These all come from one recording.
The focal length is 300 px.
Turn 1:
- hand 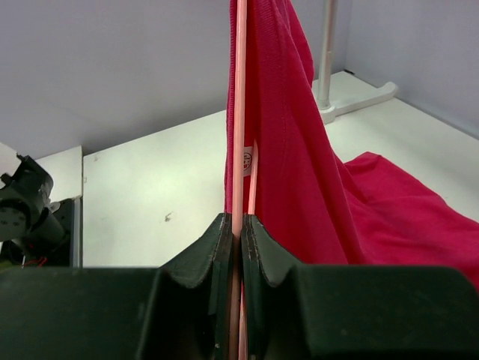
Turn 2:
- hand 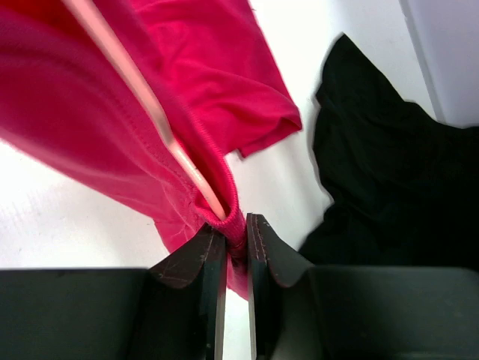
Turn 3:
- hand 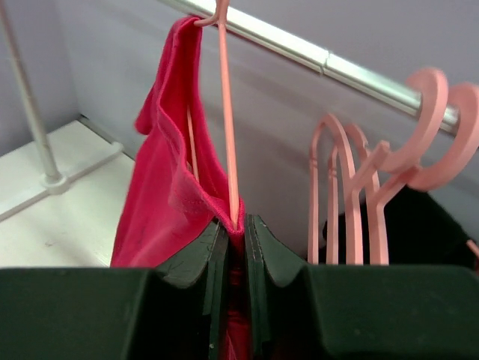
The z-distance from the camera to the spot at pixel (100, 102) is 80.4 cm.
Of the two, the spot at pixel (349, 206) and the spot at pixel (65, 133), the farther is the spot at pixel (65, 133).
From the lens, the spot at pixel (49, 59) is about 72.8 cm away.
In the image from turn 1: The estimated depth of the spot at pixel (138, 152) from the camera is 64.4 cm.
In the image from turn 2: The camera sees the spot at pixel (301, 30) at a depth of 41.5 cm.
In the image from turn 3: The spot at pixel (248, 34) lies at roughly 23.3 cm from the camera.
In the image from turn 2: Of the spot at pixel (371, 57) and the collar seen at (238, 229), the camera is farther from the spot at pixel (371, 57).
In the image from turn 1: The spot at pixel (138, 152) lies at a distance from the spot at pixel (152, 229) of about 23.3 cm.
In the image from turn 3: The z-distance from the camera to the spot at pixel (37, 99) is 75.9 cm.
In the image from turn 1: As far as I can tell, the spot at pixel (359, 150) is 54.9 cm from the camera.
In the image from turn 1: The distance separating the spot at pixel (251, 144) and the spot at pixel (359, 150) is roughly 43.9 cm.
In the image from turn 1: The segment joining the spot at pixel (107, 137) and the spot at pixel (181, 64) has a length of 24.3 cm.
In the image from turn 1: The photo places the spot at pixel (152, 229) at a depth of 47.4 cm.
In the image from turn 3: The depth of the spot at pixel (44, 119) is 80.6 cm.
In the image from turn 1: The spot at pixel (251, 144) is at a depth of 17.0 cm.
